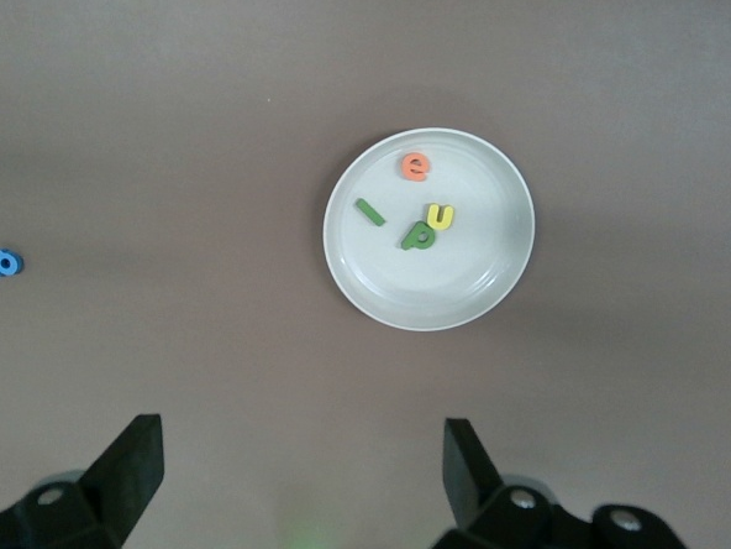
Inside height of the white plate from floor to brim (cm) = 2.1
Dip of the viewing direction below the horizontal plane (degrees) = 69
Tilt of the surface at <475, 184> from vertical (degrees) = 81
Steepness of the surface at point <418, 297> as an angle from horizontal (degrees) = 16
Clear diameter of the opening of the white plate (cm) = 18.9
